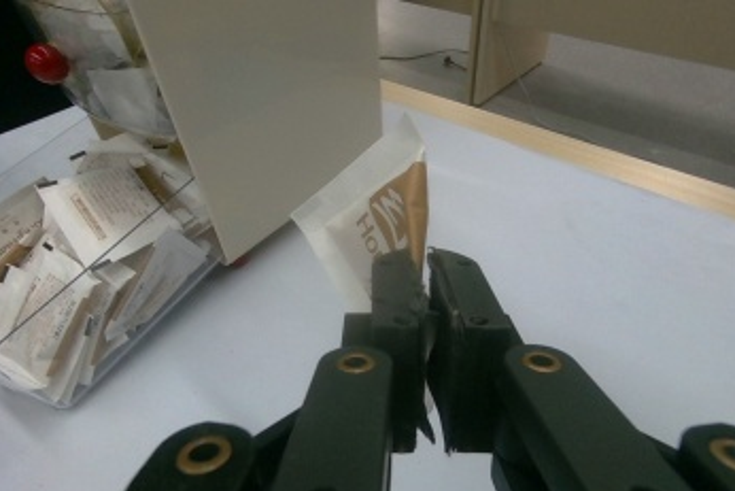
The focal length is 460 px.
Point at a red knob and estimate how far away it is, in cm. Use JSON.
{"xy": [45, 60], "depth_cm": 21.4}
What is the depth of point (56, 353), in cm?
22.2
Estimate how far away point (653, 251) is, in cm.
30.0
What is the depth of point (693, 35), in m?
1.189
